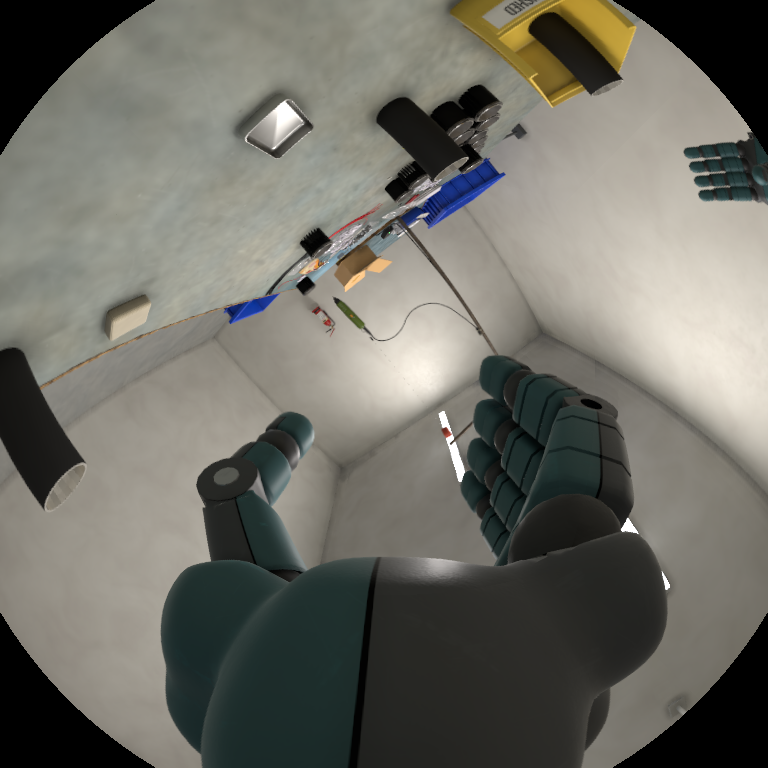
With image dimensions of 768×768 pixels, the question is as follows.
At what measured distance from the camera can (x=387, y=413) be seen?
355.8cm

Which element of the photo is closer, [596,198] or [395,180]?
[395,180]

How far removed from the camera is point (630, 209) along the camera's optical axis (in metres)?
0.687

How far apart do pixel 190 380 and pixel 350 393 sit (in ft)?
6.531

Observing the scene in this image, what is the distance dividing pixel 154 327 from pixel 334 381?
3056 millimetres

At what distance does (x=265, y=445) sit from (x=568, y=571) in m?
0.137

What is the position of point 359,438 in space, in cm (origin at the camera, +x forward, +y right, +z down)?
(373.2, -34.5, 76.8)

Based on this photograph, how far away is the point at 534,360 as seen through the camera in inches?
109.05

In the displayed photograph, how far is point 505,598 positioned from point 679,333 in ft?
5.869

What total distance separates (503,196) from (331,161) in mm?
2091

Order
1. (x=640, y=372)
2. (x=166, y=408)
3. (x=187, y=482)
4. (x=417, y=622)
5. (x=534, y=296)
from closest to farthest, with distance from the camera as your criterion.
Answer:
(x=417, y=622) < (x=640, y=372) < (x=187, y=482) < (x=166, y=408) < (x=534, y=296)

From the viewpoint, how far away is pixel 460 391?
3.407m

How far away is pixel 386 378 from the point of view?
335.7cm

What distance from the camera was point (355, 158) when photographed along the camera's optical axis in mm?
367

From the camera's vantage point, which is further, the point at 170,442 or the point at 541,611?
the point at 170,442

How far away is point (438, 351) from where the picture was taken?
10.499 ft

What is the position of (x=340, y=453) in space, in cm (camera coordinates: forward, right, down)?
(385.1, -64.2, 102.6)

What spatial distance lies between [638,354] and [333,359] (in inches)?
123.37

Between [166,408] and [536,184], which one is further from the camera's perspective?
[166,408]

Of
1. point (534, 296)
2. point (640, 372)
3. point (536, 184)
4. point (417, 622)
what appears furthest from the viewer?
point (534, 296)

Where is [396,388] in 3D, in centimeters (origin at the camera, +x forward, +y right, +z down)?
(340.9, 15.8, 5.7)

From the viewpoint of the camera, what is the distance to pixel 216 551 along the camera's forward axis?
68 millimetres

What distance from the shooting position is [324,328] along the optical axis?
122.60 inches
